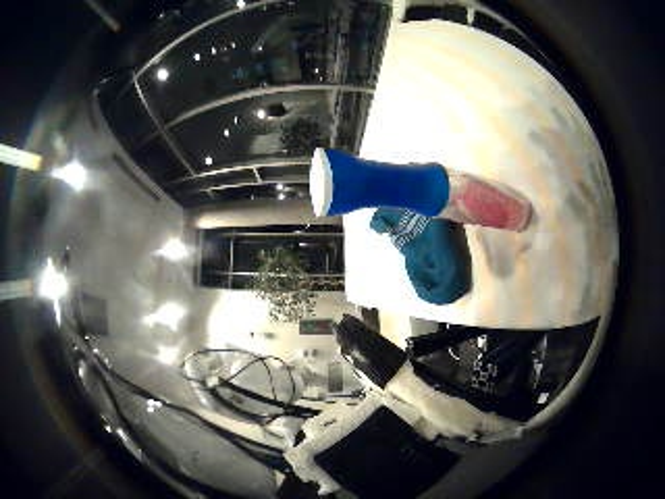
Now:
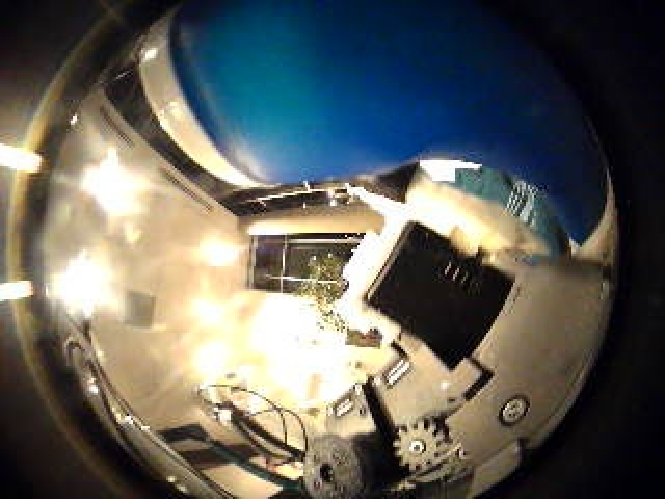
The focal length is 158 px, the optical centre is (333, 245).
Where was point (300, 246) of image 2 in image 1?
[247, 240]
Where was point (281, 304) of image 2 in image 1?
[233, 299]
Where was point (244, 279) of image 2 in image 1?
[192, 276]
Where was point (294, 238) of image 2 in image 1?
[241, 231]
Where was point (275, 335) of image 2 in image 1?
[229, 332]
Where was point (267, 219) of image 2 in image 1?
[213, 211]
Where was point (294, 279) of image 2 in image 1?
[243, 274]
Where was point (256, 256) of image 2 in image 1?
[203, 251]
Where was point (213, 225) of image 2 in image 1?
[160, 217]
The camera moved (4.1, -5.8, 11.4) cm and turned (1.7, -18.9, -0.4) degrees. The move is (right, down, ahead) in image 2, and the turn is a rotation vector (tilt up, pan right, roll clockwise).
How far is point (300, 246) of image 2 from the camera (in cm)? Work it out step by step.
Same point in image 1: (247, 240)
Lens distortion: small
With the camera's turn undone = (247, 240) rotated by (-1.7, 18.9, 0.4) degrees = (306, 245)
Parallax in x = 306 - 300 = 6 px, too small to triangulate
Depth by eye ≈ 354.1 cm
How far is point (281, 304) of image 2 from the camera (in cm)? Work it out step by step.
Same point in image 1: (233, 299)
Lens distortion: too large to triangulate
Depth by eye ≈ 287.4 cm
